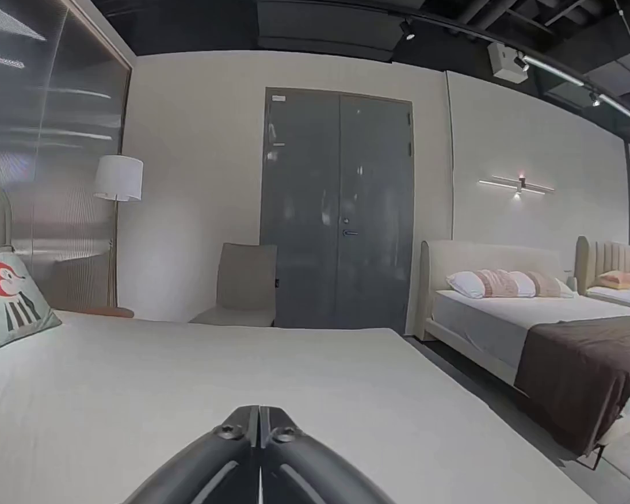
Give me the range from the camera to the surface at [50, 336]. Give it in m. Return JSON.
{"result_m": 0.896}
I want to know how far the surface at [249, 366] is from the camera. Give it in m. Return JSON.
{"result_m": 0.912}
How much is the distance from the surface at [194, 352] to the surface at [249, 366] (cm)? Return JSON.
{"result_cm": 21.1}
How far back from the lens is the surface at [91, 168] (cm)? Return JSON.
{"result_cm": 219.8}
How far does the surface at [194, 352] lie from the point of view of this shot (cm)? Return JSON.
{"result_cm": 97.6}
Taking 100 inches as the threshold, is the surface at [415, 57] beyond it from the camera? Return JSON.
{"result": true}
